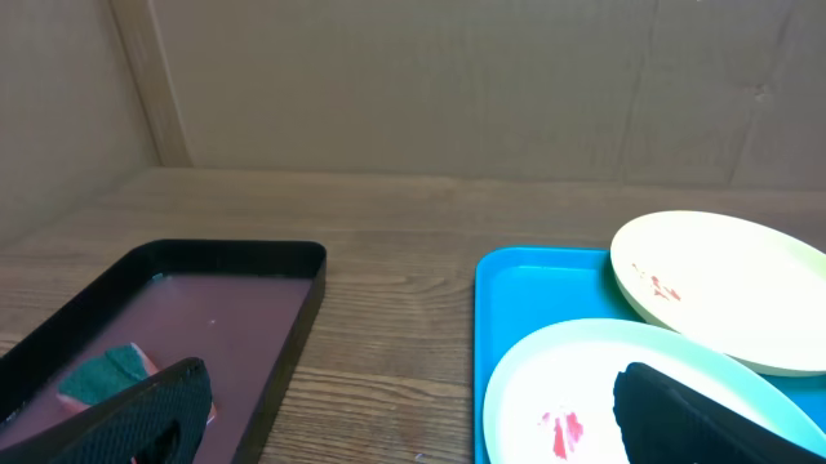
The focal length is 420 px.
axial distance tip to the tray at pixel (543, 285) (centimeters): 25.3
the light blue plate at pixel (767, 401) distance (gripper tips) (centimeters): 27.3
the tray at pixel (543, 285) L/R: right
